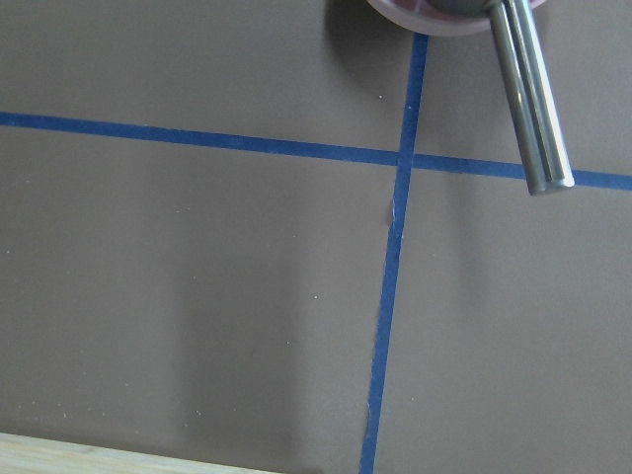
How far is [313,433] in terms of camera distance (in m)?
0.335

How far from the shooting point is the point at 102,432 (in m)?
0.346

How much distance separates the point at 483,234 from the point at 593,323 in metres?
0.099

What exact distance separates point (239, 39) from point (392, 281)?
0.662ft

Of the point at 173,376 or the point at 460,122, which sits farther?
the point at 173,376

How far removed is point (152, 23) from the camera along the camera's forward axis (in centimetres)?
32.4

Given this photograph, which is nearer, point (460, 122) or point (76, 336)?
point (460, 122)

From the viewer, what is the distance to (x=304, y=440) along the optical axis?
336 millimetres

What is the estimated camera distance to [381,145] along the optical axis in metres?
0.319

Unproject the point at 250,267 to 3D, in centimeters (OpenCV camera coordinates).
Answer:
(-4.8, 2.3, 33.0)

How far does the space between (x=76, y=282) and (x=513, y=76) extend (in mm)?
318

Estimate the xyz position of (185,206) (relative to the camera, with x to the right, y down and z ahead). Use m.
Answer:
(-0.096, -0.021, 0.330)

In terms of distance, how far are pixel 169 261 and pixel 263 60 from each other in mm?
158

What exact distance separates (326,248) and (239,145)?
0.314ft

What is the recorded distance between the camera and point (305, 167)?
32.3 centimetres

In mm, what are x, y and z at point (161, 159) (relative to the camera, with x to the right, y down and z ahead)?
(-112, -55, 329)

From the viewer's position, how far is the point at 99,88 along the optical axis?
32.9cm

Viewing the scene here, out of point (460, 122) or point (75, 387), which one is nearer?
point (460, 122)

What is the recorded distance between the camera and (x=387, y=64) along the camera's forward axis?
0.315 m

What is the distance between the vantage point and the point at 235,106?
1.061 feet
